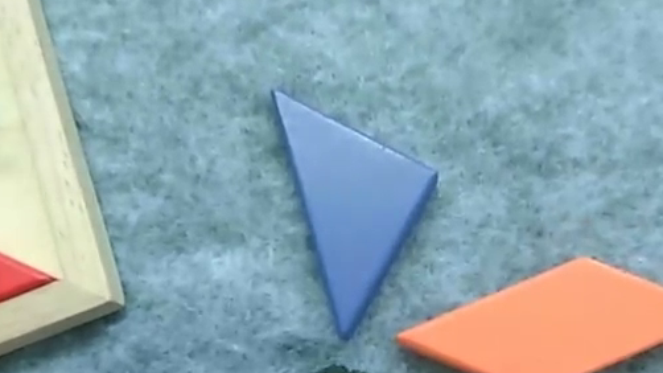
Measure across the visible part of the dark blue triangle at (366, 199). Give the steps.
Physical size ≈ 3.5 cm
Edges: (305, 216), (436, 180)
Apparent size = sqrt((436 - 305)^2 + (216 - 180)^2) = 136 px
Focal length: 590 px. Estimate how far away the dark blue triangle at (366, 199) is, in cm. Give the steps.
Distance = focal length * physical size / apparent size = 590 * 3.5 / 136 = 15.2 cm
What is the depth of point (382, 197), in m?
0.150
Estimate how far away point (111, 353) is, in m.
0.149
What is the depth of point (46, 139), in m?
0.158
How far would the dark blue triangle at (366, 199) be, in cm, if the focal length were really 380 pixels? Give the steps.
Distance = focal length * physical size / apparent size = 380 * 3.5 / 136 = 9.8 cm
